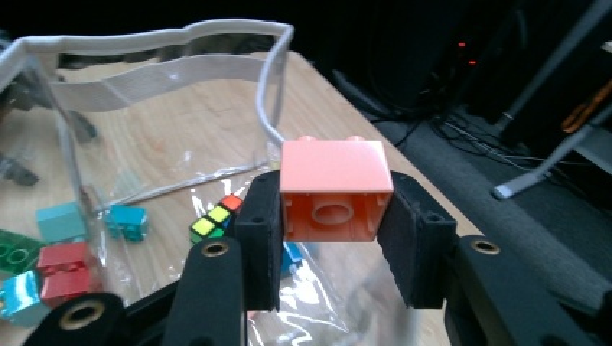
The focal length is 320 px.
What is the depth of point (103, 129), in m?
0.408
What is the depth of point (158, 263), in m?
0.308
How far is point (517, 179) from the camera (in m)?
1.645
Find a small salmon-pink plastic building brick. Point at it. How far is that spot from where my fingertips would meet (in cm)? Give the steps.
Where the fingertips would meet: pixel (330, 191), depth ≈ 11.2 cm
Small salmon-pink plastic building brick: pixel (337, 183), depth ≈ 8.6 cm
Ahead = object depth − fingertip depth = 8.6 − 11.2 = -2.6 cm
Right of the fingertips ≈ 0.0 cm
Down from the fingertips ≈ -0.4 cm
Distance = √(ahead² + right² + down²) = √((-2.6)² + 0.0² + (-0.4)²) = 2.6 cm
